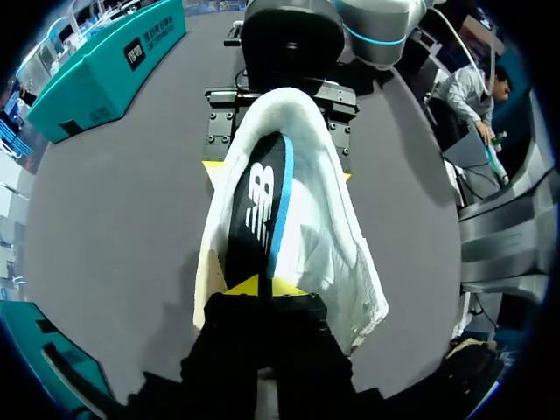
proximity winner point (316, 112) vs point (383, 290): point (316, 112)
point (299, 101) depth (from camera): 85 mm
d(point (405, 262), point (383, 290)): 50 mm
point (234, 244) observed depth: 132 mm
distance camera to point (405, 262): 188 mm
